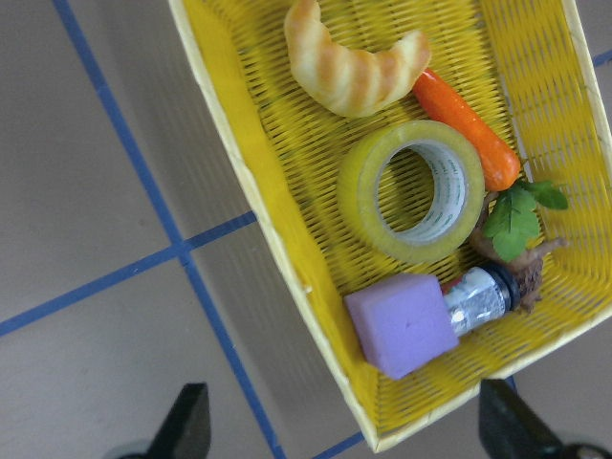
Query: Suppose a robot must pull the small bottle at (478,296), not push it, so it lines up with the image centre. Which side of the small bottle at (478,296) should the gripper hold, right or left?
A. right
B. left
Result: B
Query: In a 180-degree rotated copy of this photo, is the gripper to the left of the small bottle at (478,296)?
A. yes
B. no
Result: B
